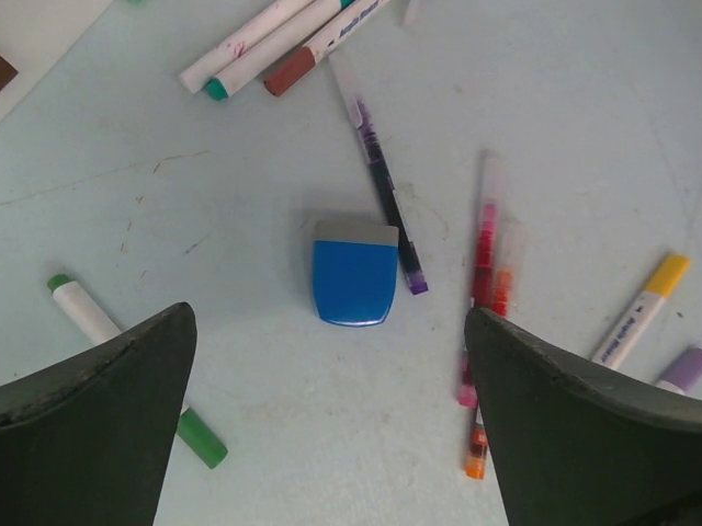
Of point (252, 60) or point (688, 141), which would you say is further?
point (688, 141)

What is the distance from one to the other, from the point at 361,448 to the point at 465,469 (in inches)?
2.30

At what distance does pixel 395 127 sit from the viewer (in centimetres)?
27.4

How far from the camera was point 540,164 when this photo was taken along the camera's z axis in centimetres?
28.6

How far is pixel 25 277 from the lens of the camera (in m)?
0.23

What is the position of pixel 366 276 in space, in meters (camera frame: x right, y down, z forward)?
(0.008, 0.007, 0.237)

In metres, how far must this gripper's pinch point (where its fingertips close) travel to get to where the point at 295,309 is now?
0.10

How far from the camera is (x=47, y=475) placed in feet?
0.24

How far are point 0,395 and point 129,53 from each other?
0.745 feet

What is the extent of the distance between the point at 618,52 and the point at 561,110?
6.0cm

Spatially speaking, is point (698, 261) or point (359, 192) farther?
point (698, 261)

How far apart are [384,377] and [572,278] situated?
0.13 metres

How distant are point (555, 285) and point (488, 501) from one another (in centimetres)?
12.6

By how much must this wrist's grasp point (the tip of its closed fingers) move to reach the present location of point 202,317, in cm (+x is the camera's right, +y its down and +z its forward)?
(-7.0, 1.0, 9.3)

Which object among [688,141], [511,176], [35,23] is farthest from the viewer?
[688,141]

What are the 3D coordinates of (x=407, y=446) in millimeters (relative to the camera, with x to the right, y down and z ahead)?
(30, 98, 252)

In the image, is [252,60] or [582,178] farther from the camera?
[582,178]

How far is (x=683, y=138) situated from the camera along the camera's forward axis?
12.04 inches

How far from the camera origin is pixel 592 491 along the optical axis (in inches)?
3.13

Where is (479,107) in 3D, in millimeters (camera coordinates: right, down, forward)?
(77, -93, 284)

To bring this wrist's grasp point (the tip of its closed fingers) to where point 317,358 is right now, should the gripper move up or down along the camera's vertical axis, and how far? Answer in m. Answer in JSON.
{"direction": "down", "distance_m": 0.033}

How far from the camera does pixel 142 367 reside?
0.11 metres

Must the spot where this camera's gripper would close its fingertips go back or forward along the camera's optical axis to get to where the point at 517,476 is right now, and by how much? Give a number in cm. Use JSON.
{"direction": "back", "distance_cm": 3.7}

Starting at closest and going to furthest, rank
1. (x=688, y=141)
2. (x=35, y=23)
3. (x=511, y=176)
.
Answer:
1. (x=35, y=23)
2. (x=511, y=176)
3. (x=688, y=141)

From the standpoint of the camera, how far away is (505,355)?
0.391ft

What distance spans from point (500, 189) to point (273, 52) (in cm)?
15.1

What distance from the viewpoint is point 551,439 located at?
9.4 cm
